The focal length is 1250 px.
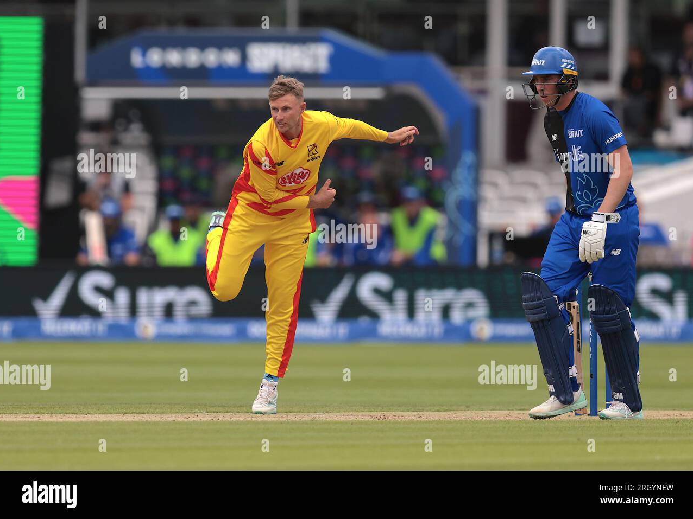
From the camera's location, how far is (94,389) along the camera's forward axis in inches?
434

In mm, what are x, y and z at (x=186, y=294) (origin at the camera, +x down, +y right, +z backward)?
(481, -2220, -17361)

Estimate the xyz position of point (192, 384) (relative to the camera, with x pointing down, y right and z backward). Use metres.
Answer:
(1.16, -1.42, -11.59)

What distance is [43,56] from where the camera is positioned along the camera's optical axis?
1914 cm

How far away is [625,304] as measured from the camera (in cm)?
870

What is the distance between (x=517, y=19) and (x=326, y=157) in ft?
19.4

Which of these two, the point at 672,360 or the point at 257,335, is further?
the point at 257,335

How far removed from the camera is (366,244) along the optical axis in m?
19.0

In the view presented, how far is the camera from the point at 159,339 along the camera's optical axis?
1730 centimetres

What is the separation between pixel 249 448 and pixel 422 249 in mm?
11503

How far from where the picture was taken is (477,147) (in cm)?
1997

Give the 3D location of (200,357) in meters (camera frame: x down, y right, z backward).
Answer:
(1.15, -1.71, -14.74)

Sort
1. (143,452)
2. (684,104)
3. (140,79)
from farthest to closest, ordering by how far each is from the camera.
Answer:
(684,104) > (140,79) > (143,452)

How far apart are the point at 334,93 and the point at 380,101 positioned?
3495 mm

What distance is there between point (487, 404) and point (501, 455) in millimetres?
2700

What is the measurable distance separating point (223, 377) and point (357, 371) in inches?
60.6

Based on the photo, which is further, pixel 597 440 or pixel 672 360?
pixel 672 360

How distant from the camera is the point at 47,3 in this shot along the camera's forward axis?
89.6 ft

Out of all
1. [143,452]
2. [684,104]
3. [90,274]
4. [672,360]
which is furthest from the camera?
[684,104]

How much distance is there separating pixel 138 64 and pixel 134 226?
2753mm

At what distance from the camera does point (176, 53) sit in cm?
2064

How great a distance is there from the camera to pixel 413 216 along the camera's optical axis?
18937 mm

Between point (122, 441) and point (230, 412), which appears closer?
point (122, 441)
